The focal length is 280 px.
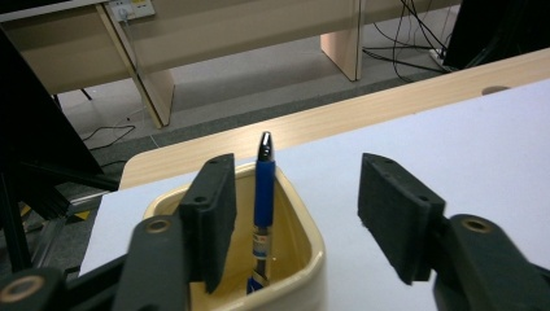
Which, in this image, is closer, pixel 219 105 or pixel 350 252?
pixel 350 252

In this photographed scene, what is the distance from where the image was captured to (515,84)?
410 millimetres

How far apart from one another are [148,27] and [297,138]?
1.278 metres

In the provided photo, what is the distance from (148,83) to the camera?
61.22 inches

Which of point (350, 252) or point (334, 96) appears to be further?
point (334, 96)

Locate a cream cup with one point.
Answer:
(298, 272)

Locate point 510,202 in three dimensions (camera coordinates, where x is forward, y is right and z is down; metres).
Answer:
(0.252, 0.213, 0.043)

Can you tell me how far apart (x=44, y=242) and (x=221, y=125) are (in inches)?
37.33

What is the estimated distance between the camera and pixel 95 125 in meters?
1.815

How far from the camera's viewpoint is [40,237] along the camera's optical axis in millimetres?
1158

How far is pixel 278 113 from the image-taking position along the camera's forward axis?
1.605 m

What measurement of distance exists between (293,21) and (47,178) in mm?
1338

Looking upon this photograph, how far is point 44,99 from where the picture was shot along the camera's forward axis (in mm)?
1014

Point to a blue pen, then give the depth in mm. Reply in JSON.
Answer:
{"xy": [263, 195], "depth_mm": 155}

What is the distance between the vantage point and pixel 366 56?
1.946 meters

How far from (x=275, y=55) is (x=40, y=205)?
5.716 feet

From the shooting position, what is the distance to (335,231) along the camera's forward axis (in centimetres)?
25.6

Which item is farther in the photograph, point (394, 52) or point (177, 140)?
point (394, 52)

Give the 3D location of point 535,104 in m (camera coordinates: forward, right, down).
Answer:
(0.342, 0.318, -0.063)
